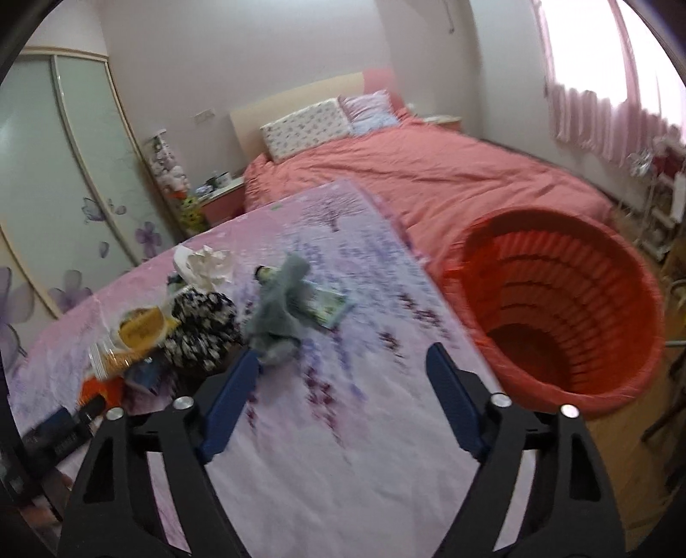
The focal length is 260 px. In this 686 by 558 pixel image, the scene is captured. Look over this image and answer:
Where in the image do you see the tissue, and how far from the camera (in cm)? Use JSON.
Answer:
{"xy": [206, 262], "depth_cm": 30.5}

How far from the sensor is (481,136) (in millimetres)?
2465

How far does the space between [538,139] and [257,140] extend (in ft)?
8.527

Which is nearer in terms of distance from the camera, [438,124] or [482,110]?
[438,124]

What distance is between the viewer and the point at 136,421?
0.060m

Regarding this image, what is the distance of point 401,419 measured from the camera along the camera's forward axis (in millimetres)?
155

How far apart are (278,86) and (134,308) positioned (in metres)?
2.193

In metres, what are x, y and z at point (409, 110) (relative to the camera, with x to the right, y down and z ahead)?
(0.630, -1.592, 2.069)

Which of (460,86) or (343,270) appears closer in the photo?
(343,270)

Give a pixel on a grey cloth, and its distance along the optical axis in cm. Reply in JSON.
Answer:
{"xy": [279, 309], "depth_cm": 22.3}

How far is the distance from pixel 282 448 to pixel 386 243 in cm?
23.5

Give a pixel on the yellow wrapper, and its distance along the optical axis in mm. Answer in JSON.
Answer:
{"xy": [142, 331], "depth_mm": 224}

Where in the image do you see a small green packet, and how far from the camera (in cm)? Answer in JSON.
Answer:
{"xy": [330, 307], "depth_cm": 24.7}

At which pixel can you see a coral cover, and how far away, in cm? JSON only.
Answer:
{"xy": [429, 172], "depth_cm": 106.5}

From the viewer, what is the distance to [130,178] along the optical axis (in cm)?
148.0

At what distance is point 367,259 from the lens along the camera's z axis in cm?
28.6

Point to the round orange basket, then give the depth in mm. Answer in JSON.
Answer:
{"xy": [558, 309], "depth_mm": 310}

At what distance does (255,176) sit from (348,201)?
154.5 centimetres

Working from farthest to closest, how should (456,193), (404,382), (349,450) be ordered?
(456,193) → (404,382) → (349,450)

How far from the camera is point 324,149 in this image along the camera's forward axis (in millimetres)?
1757

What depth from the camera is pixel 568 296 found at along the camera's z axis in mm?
284

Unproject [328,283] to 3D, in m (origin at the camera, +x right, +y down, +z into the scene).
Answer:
(-0.015, 0.004, 0.273)

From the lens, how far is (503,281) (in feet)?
1.170
